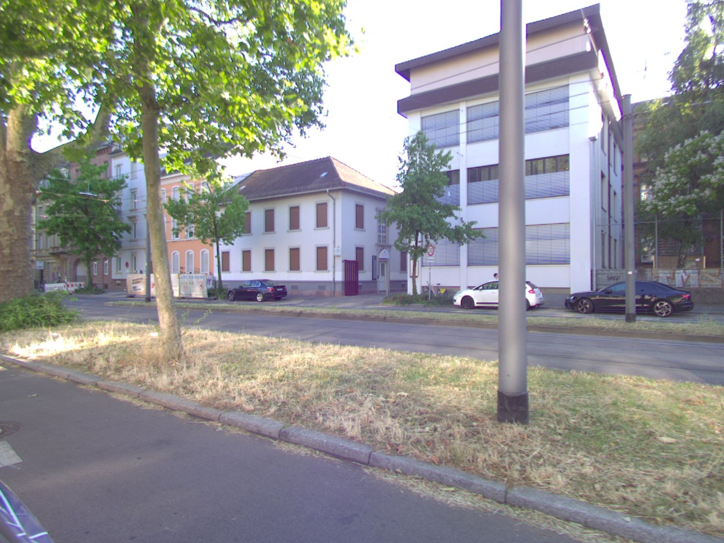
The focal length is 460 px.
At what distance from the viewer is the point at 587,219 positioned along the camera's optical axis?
80.0ft

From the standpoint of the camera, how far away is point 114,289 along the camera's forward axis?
170 ft

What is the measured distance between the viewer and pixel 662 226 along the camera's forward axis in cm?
2352

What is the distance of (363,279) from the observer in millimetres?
36133

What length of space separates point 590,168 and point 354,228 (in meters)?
16.8

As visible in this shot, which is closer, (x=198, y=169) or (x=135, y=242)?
(x=198, y=169)

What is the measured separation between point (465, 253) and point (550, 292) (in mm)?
5391

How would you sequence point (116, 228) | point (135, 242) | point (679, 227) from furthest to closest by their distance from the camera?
point (135, 242) > point (116, 228) > point (679, 227)

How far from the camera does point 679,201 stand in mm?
20792

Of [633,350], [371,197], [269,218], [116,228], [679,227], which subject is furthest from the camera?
[116,228]

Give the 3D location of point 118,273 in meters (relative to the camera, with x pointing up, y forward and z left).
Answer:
(-0.21, 52.15, 27.87)

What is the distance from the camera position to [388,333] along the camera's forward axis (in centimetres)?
1276

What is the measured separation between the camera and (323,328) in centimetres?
1422

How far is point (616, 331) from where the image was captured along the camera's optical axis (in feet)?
37.4

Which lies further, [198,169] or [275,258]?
[275,258]

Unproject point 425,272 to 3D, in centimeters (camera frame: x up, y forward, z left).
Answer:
(-8, 2981, -414)

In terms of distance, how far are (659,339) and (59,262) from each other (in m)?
67.5

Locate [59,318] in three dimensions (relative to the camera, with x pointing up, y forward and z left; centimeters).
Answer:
(-121, 1210, 804)

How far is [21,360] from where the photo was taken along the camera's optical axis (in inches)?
308

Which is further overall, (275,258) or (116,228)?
(116,228)

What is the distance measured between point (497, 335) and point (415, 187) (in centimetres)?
1278

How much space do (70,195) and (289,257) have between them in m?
24.1

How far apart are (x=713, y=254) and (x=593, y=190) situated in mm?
20118
